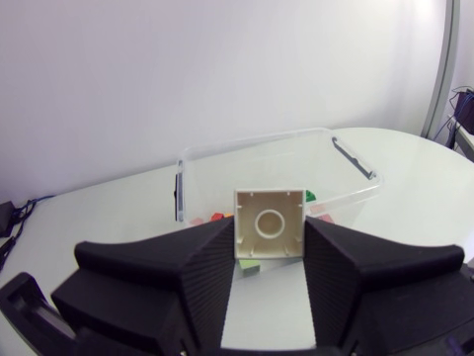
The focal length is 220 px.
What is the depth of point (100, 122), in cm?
46.7
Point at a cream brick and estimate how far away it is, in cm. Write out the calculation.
Position in the image: (271, 226)
Edges: (268, 189), (269, 259)
Size in pixels = √((269 - 268)² + (259 - 189)²) = 70 px
Actual size ≈ 3.3 cm
Distance from the camera = focal length · actual size / size in pixels = 220 · 3.3 / 70 = 10.4 cm
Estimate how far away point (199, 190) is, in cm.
39.0
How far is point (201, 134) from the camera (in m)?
0.632
